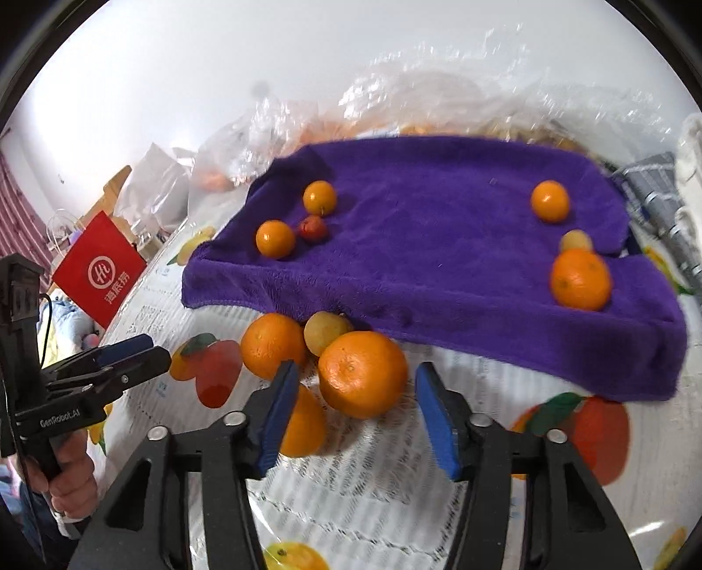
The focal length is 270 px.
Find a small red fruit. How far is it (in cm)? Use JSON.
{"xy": [313, 230], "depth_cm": 20.5}
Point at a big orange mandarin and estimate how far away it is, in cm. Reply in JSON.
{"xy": [364, 372], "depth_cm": 10.9}
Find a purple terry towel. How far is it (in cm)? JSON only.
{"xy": [439, 252], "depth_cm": 17.7}
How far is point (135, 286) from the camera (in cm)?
29.1
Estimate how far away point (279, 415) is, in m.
0.084
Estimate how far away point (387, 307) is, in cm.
13.3
